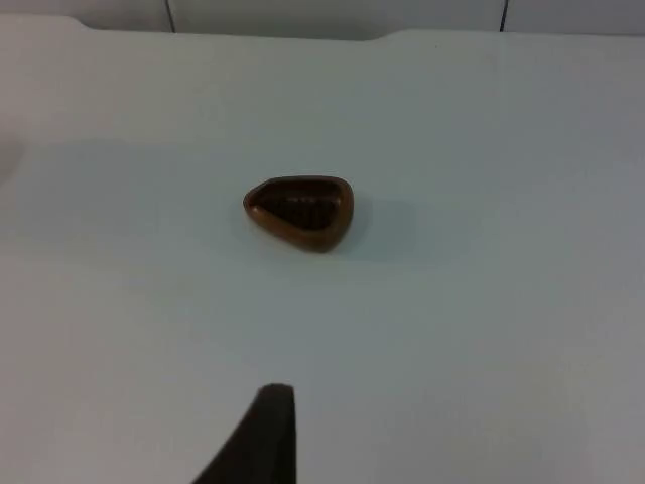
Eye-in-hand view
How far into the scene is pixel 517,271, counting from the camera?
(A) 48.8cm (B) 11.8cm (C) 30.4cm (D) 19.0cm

A

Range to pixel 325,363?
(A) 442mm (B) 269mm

A

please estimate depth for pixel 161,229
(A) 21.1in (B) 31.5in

A

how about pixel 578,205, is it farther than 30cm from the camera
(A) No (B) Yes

B

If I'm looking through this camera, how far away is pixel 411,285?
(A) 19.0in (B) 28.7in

A

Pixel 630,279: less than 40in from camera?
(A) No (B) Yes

B

